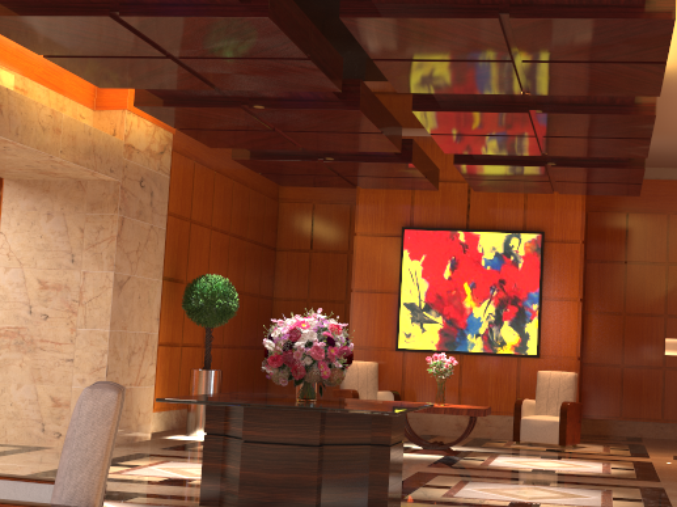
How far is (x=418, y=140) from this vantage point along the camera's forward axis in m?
16.4

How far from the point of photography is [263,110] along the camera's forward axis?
10828mm

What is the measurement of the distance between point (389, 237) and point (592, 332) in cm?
378

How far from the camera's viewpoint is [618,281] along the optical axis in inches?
698

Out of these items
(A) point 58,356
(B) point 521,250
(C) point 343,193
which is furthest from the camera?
(C) point 343,193

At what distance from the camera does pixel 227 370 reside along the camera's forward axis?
55.3ft

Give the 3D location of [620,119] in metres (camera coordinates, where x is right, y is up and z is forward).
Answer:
(2.51, 1.19, 10.20)

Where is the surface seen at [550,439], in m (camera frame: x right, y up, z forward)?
(2.70, -2.36, 14.61)

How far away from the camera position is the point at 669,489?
10392mm

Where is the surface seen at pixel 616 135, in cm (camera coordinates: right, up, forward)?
(265, 113, 1091)

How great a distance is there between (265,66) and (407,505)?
3.52 meters

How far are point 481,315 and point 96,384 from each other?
40.1ft

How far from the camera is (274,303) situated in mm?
18939

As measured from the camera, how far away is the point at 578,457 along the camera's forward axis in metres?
13.3

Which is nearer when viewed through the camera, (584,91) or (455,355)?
(584,91)

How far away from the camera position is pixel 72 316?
12238 millimetres

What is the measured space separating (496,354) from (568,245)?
179 cm

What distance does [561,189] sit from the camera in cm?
1460

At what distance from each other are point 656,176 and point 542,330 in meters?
3.72

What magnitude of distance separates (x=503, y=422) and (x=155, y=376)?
5.05 meters

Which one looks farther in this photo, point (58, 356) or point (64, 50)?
point (58, 356)

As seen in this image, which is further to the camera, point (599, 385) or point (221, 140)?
point (599, 385)

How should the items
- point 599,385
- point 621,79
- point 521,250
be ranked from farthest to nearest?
point 599,385, point 521,250, point 621,79
